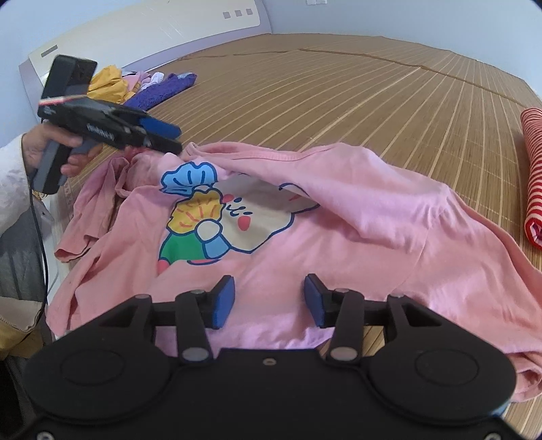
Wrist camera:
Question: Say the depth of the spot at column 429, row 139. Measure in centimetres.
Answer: About 24.5 centimetres from the camera.

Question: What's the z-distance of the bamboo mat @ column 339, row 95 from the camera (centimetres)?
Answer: The camera is 36.8 centimetres from the bamboo mat @ column 339, row 95.

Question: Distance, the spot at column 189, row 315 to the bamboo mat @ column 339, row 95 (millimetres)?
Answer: Around 405 millimetres.

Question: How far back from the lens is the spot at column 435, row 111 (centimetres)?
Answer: Estimated at 29.8 centimetres.

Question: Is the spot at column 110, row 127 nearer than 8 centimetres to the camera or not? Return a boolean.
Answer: false

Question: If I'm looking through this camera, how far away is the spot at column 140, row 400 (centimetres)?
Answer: That's 3.7 centimetres.

